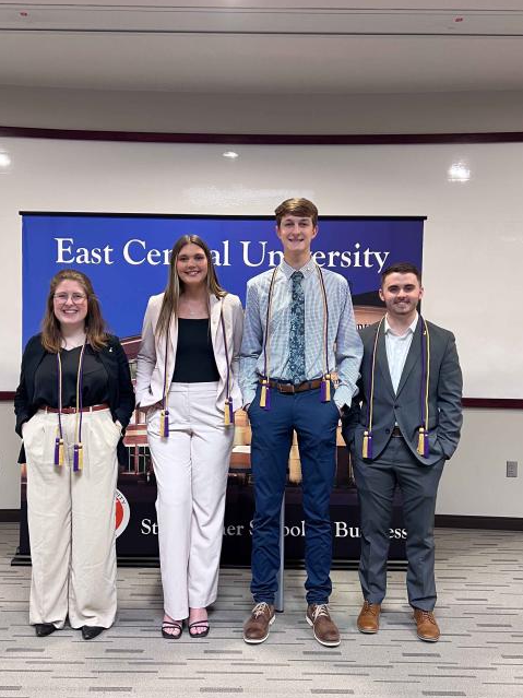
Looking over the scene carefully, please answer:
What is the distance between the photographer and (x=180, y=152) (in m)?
4.81

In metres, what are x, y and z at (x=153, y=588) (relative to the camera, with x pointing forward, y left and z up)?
(3.64, 0.59, -1.30)

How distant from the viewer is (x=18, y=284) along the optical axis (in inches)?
188

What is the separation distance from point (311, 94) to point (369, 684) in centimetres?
381

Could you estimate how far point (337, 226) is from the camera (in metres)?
4.37

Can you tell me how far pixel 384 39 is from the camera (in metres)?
3.95

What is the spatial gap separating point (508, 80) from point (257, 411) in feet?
10.3

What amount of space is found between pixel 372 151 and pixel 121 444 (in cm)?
292

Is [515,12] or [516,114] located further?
[516,114]

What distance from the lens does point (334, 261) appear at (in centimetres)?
436

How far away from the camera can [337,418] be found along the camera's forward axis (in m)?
3.03

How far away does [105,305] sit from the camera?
168 inches

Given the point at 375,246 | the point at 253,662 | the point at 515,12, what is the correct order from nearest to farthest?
1. the point at 253,662
2. the point at 515,12
3. the point at 375,246

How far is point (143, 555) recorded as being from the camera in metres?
4.06

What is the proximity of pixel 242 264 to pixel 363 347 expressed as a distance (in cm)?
144

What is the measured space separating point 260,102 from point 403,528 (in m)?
3.05

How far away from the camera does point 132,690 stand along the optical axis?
2.57 m

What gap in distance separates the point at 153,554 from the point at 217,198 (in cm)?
247

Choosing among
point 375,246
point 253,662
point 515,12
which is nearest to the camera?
point 253,662

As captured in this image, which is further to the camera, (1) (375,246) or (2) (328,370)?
(1) (375,246)

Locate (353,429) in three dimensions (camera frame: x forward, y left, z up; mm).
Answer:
(3196, -430, -380)

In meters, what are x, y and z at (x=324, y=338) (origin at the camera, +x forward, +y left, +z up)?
(3.02, -0.28, 0.05)
